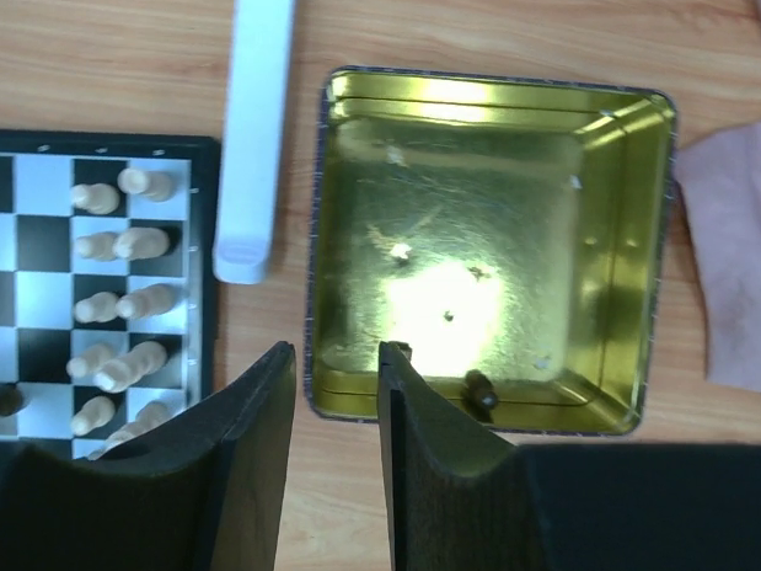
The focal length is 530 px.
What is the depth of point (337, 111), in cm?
29.4
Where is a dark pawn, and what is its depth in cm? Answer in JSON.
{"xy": [4, 401], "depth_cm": 28.5}
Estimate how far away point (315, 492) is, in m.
0.32
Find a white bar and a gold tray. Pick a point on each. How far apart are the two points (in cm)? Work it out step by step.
White bar: at (262, 44), depth ≈ 27.6 cm
Gold tray: at (493, 181), depth ≈ 29.9 cm
Offset across the image ≈ 14.4 cm
Depth offset = 29.9 − 27.6 = 2.3 cm
Straight-line distance = √(offset across the image² + depth offset²) = √(14.4² + 2.3²) = 14.6 cm
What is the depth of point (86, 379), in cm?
29.6
